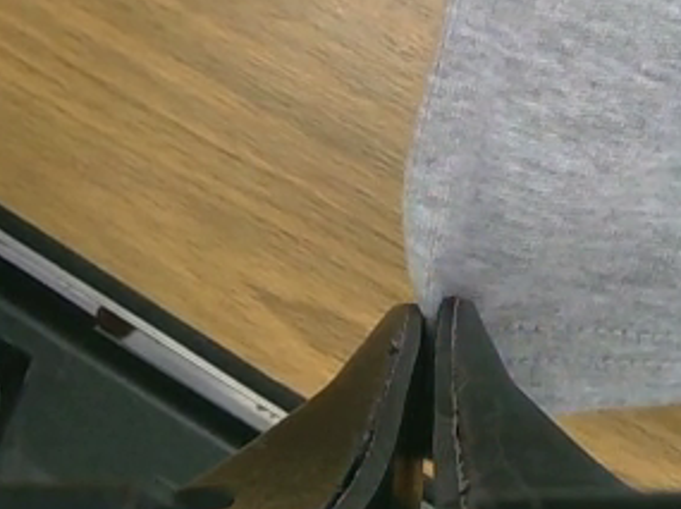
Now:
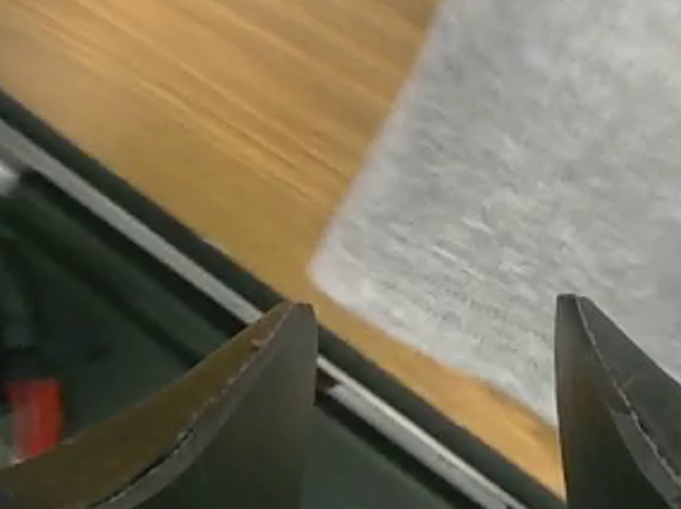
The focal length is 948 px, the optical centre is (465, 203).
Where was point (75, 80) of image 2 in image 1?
out of view
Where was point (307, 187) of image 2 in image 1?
[65, 102]
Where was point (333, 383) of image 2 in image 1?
[121, 334]
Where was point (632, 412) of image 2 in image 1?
on the gripper
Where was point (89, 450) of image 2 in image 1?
on the gripper
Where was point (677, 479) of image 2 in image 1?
on the gripper
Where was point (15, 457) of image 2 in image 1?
out of view
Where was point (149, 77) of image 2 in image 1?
out of view
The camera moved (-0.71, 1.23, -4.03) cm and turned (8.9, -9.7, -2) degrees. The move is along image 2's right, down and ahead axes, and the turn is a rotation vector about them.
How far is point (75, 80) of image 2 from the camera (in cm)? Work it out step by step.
Match in image 1: out of view, so can't triangulate
Depth ≈ 27.2 cm
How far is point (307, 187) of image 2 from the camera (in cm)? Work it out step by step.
Match in image 1: (65, 102)
Lens distortion: small
Without the rotation = (65, 102) rotated by (-8.9, 9.7, 2) degrees = (246, 241)
Shift in x = 246 - 307 = -61 px
Pixels from centre = 246 - 465 = -219 px
Depth = (focal length × move right - pixels from centre × move ahead) / shift = (948 × (-0.71) - (-219) × (-4.03)) / (-61) = (-673.08 - 882.57) / (-61) = -1555.65 / (-61) = 25.5 cm
